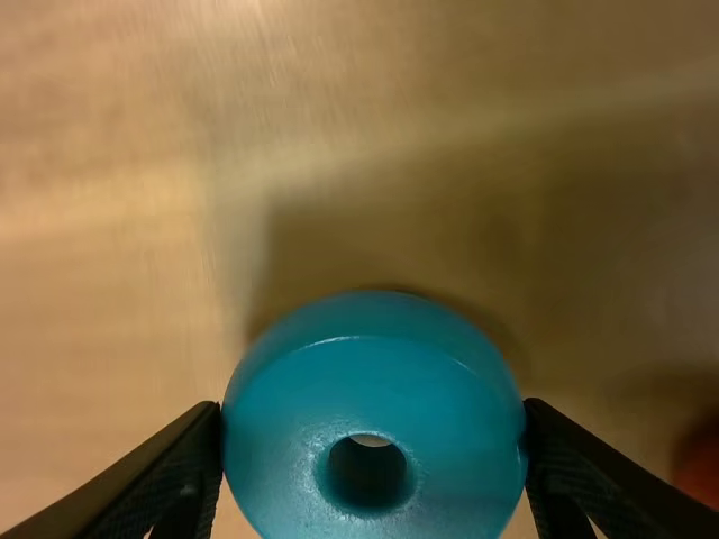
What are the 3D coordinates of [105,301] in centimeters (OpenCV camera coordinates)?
(-6.1, 0.8, 10.3)

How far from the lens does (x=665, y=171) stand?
83mm

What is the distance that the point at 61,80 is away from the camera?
3.33 inches

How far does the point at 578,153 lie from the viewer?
8.3cm

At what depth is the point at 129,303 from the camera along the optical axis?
4.05 inches

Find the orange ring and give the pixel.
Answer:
[701,463]

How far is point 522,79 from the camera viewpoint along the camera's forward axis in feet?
0.26

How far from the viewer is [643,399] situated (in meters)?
0.10

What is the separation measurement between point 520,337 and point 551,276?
0.02m

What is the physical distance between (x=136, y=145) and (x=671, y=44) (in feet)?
0.33

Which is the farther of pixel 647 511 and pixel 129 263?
pixel 129 263

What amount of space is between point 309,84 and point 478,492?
3.23 inches

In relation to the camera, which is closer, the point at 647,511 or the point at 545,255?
the point at 647,511

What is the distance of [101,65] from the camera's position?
83 millimetres

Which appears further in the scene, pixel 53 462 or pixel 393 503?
pixel 53 462

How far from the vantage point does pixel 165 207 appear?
93 mm

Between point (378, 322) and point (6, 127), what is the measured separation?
0.281ft

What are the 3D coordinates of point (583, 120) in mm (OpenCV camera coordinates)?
(41, -27, 81)
